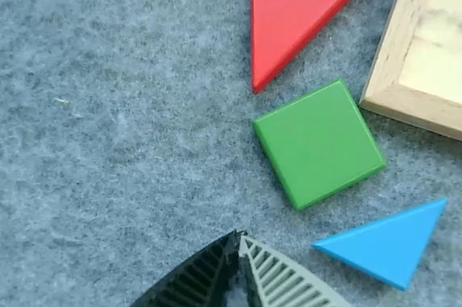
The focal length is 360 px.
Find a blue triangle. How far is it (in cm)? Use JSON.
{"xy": [386, 247], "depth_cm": 12.3}
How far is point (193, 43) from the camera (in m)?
0.139
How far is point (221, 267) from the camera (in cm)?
11.1
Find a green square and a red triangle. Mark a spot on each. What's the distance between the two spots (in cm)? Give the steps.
Green square: at (318, 143), depth ≈ 12.6 cm
Red triangle: at (286, 22), depth ≈ 12.8 cm
Offset across the image ≈ 4.4 cm
Depth offset = 12.8 - 12.6 = 0.2 cm
Straight-line distance = √(offset across the image² + depth offset²) = √(4.4² + 0.2²) = 4.4 cm
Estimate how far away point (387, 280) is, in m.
0.122
